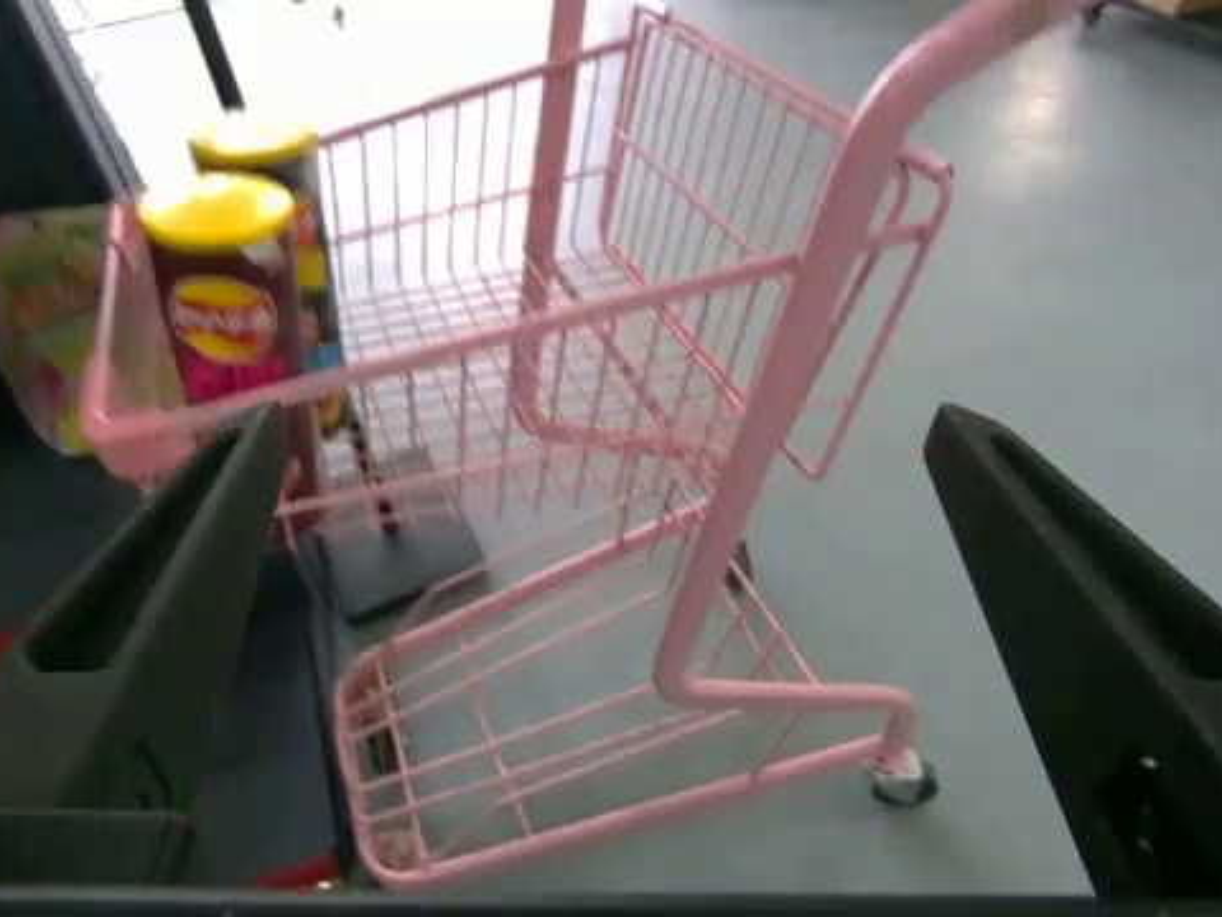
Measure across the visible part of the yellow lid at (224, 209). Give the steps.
Real span: about 6.5 cm
Endpoints: (145, 230), (288, 194)
Apparent span = sqrt((288 - 145)^2 + (230 - 194)^2) = 147 px
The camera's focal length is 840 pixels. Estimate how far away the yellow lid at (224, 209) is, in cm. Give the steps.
Distance = focal length * real span / apparent span = 840 * 6.5 / 147 = 37.1 cm
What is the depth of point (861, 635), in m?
1.151
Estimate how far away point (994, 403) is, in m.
1.452
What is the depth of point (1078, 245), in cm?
176.0
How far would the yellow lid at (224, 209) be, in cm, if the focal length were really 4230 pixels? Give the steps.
Distance = focal length * real span / apparent span = 4230 * 6.5 / 147 = 187.0 cm
